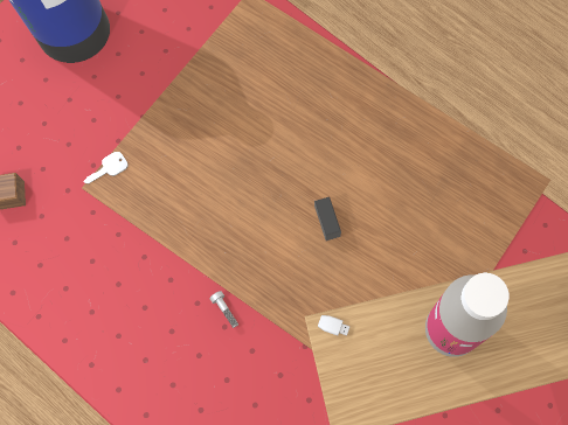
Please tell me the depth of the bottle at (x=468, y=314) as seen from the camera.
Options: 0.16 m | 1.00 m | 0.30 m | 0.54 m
0.54 m
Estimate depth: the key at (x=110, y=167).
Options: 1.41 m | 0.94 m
0.94 m
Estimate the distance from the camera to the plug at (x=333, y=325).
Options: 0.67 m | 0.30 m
0.67 m
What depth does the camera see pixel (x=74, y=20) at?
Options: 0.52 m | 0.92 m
0.92 m
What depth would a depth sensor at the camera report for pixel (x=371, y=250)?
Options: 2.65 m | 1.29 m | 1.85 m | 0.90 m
0.90 m
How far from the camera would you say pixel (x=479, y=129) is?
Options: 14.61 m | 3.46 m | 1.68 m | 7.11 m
1.68 m
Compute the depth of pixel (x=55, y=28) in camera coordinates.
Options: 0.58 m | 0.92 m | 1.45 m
0.92 m
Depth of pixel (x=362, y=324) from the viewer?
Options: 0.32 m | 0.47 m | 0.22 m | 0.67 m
0.67 m
